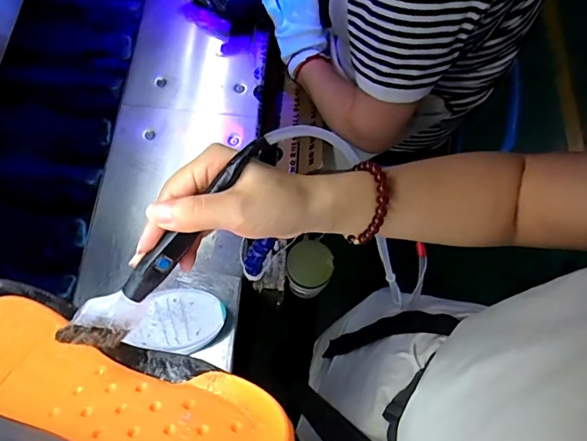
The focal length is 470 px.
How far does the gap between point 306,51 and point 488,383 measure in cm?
68.6

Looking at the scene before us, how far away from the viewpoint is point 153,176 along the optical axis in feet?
2.404

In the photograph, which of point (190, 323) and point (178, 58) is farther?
point (178, 58)

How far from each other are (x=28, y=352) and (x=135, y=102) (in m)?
0.524

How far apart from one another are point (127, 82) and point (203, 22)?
0.585 ft

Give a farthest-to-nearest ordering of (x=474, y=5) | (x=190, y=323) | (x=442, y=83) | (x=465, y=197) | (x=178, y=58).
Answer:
(x=178, y=58) → (x=442, y=83) → (x=190, y=323) → (x=474, y=5) → (x=465, y=197)

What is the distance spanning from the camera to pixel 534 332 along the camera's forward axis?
244 millimetres

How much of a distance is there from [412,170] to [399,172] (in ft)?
0.045

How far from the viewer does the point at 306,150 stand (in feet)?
2.847

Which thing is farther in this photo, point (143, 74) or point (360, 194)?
point (143, 74)

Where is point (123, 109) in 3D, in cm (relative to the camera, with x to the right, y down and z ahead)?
(-28.5, -18.6, 76.9)

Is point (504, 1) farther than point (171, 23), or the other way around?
point (171, 23)

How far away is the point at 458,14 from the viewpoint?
1.844 ft

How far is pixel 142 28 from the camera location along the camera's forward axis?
2.656 ft

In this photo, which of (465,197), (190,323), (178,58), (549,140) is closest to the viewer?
(465,197)

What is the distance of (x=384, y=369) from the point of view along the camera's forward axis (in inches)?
17.64

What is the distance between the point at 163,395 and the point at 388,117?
1.603ft

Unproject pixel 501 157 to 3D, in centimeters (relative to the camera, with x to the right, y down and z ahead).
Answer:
(15.5, -4.7, 36.1)

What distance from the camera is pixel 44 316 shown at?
0.371 m

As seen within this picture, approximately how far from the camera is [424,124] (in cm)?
82.0

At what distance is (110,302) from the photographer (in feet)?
0.945

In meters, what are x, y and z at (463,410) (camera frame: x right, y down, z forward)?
(0.088, 0.099, 0.250)

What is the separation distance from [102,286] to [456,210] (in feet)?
1.677
